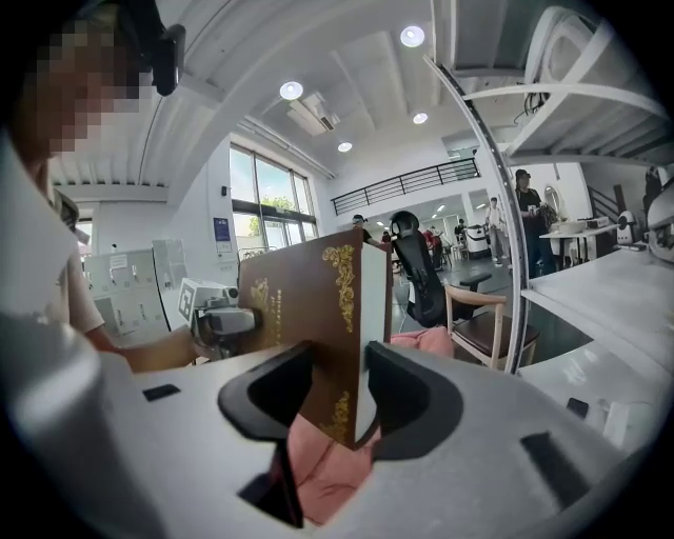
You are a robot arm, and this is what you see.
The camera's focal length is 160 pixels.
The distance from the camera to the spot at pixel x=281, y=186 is 4.69 meters.
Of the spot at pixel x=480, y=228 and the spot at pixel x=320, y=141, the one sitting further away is the spot at pixel x=320, y=141.
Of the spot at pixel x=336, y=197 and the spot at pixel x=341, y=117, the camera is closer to the spot at pixel x=341, y=117.
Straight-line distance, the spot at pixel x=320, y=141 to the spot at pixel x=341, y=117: 1.25 meters.
